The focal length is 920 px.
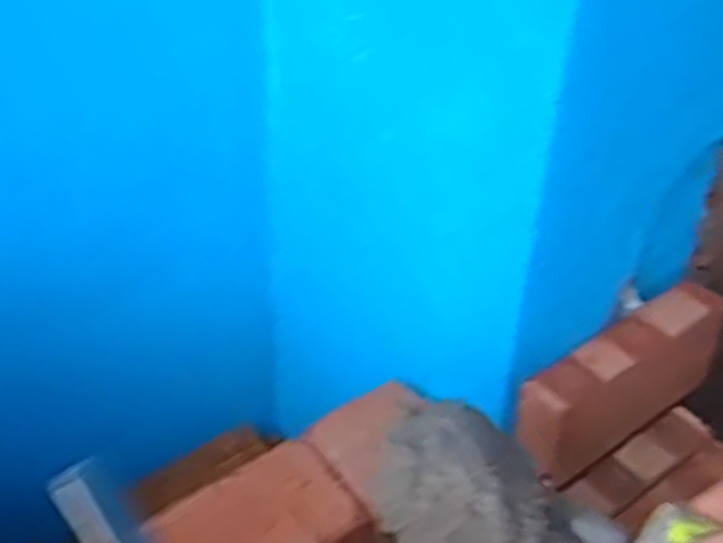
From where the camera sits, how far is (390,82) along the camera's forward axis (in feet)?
2.380

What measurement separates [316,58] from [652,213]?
0.305m

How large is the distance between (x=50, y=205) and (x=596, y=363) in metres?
0.483

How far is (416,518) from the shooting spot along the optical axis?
548mm

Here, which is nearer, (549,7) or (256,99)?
(549,7)

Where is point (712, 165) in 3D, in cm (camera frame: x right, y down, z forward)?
(30.9, -9.4, 79.9)

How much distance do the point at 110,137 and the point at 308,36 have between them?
0.193 metres

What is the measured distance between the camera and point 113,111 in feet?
2.646

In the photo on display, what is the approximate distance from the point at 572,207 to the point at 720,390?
870 millimetres

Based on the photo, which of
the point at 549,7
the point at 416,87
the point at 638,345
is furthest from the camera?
the point at 638,345

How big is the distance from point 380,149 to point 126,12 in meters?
0.228

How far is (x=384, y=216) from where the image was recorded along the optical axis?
0.791 meters

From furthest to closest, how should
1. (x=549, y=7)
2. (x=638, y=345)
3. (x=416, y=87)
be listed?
1. (x=638, y=345)
2. (x=416, y=87)
3. (x=549, y=7)

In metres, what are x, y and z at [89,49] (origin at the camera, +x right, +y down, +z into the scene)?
(-0.217, -0.177, 0.778)

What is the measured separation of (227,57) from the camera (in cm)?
80.4

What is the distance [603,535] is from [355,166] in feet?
1.193

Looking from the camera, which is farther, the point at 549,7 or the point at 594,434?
the point at 594,434

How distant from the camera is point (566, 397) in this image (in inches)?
28.55

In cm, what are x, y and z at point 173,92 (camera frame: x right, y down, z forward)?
(-15.8, -15.0, 81.0)

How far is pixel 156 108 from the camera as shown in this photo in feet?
2.669

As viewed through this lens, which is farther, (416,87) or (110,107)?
(110,107)

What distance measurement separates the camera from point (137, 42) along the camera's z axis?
2.570 feet

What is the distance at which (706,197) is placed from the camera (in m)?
0.831
